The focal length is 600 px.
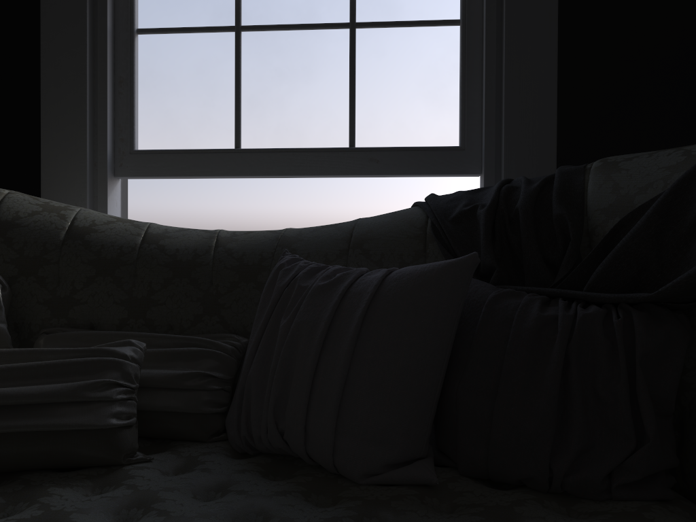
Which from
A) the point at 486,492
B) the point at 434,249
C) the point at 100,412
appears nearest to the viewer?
the point at 486,492

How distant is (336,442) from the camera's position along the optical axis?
1.12 metres

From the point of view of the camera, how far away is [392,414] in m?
1.13

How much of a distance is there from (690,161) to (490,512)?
83 centimetres

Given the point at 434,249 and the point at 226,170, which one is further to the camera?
the point at 226,170

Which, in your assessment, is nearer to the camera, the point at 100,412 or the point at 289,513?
the point at 289,513

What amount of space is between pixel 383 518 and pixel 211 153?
161 cm

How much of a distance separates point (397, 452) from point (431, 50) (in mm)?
1577

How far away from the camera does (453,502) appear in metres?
1.06

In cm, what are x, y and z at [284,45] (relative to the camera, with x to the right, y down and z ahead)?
(-24, -84, 223)

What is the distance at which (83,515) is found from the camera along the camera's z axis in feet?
3.18

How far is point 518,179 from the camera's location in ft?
5.27

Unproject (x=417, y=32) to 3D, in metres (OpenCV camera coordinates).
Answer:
(0.25, -0.88, 2.19)

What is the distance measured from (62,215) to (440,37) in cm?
142

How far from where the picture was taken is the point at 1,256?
63.5 inches

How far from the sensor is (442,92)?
2188 mm

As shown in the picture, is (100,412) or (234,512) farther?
(100,412)

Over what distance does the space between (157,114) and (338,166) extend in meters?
0.72

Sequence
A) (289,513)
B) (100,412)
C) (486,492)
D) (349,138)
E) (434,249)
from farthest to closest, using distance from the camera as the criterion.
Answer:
(349,138) → (434,249) → (100,412) → (486,492) → (289,513)

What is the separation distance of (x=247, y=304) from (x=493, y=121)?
3.64 feet

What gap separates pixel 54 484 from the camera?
3.59 feet

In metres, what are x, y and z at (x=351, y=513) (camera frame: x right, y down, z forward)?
(0.00, 0.39, 0.98)

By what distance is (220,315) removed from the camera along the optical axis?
157 cm
